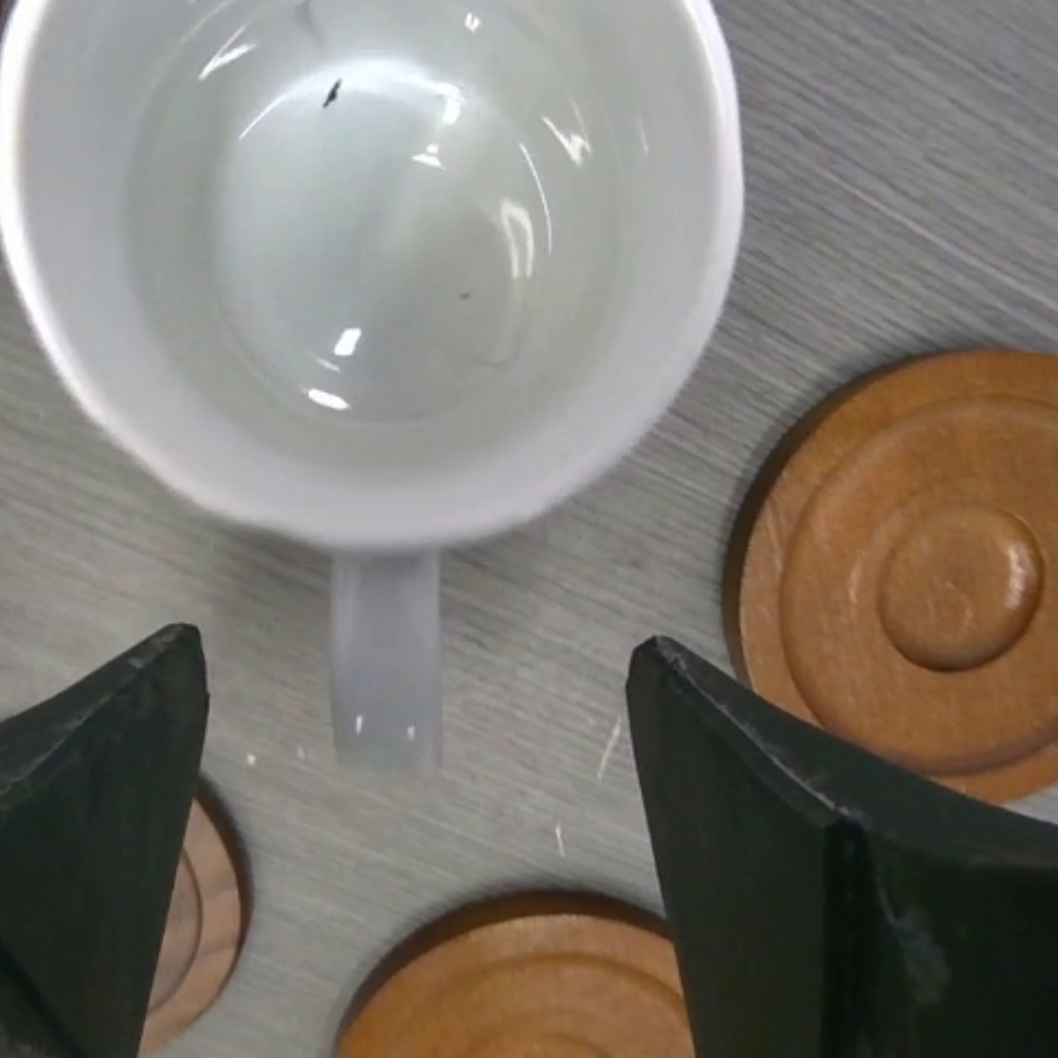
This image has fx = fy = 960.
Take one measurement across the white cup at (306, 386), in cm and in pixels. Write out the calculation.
Actual span ≈ 7.4 cm
Opposite edges: (65, 386), (682, 386)
Span in pixels = 682 − 65 = 617 px
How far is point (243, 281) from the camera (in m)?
0.200
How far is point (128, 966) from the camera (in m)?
0.115
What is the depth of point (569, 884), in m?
0.237
